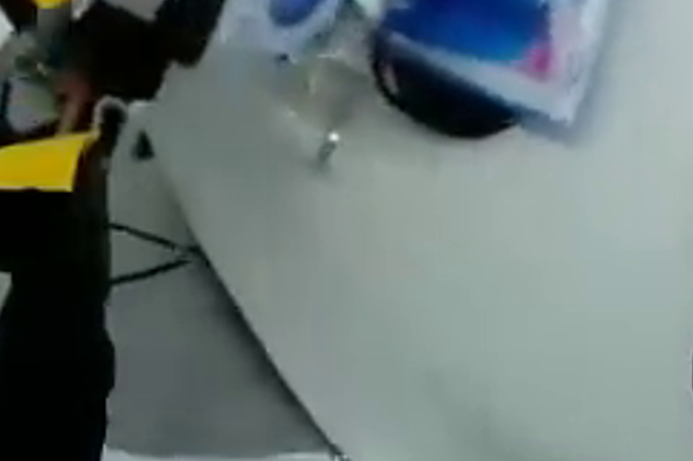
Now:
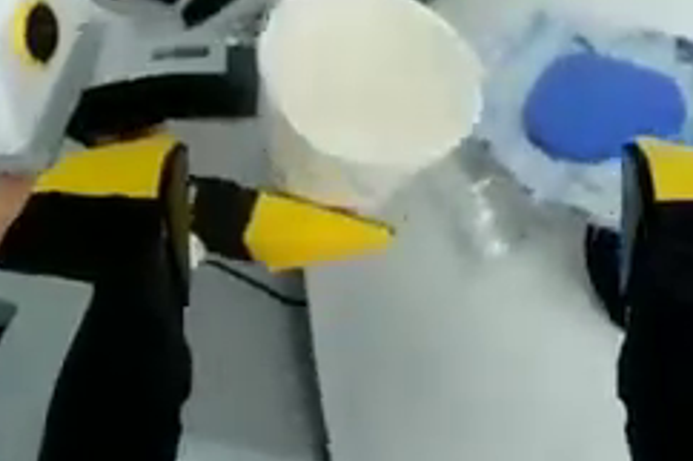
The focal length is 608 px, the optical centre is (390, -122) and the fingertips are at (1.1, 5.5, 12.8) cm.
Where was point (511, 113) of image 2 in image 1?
[264, 18]
